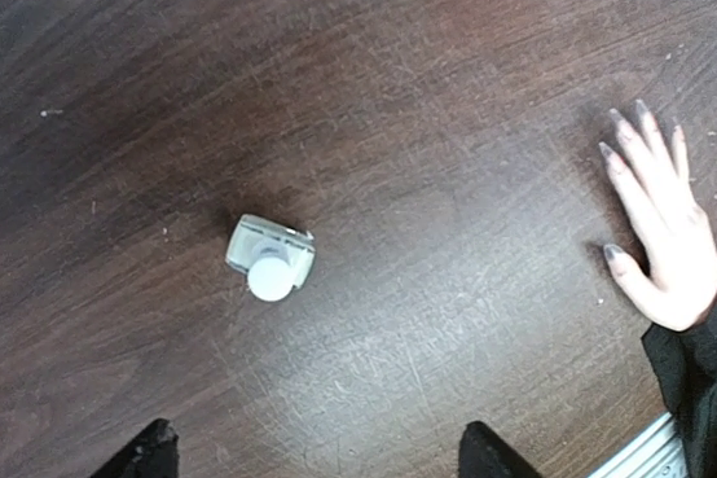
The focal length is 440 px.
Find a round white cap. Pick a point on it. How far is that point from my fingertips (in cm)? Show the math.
Where the fingertips would meet: at (319, 447), depth ~ 9.3 cm
Round white cap: at (269, 273), depth ~ 14.6 cm
Ahead = object depth - fingertip depth = 14.6 - 9.3 = 5.3 cm
Right of the fingertips ~ -1.6 cm
Down from the fingertips ~ -3.5 cm
Total distance = sqrt(ahead**2 + right**2 + down**2) = sqrt(5.3**2 + (-1.6)**2 + (-3.5)**2) = 6.5 cm
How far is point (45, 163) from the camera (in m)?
0.193
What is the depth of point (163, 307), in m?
0.210
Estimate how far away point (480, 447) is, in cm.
8.0
